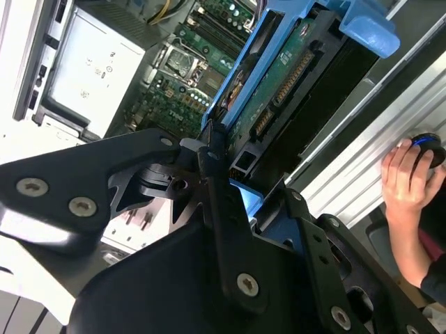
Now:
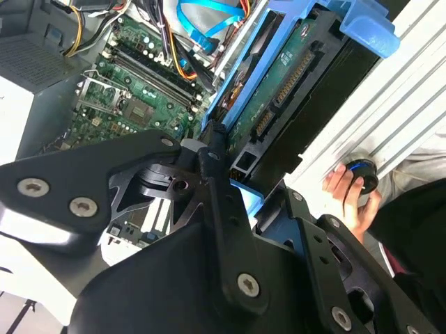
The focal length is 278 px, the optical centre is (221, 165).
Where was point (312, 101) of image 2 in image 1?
moved
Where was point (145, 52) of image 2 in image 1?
[229, 20]
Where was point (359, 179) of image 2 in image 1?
[428, 152]
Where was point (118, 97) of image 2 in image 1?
[195, 67]
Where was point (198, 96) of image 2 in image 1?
hidden
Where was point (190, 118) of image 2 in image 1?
hidden
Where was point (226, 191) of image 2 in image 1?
on the gripper
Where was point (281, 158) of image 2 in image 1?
moved
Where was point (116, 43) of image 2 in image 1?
[203, 10]
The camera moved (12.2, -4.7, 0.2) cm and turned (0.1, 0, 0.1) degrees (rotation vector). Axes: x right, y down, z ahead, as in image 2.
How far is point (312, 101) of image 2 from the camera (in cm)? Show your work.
Same point in image 1: it moved, so can't triangulate
Depth by eye ≈ 10.9 cm
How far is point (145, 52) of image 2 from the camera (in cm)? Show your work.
Same point in image 1: (229, 20)
Lens distortion: small
Corrected for the turn = (229, 20) rotated by (-0.1, 0, -0.1) degrees = (229, 21)
Shift in x = 229 - 145 = 84 px
Pixels from centre = 229 - 221 = 8 px
Depth = (focal length * move right - pixels from centre * move ahead) / shift = (278 * 12.2 - 8 * 0.2) / 84 = (3391.6 - 1.6) / 84 = 3390 / 84 = 40.4 cm
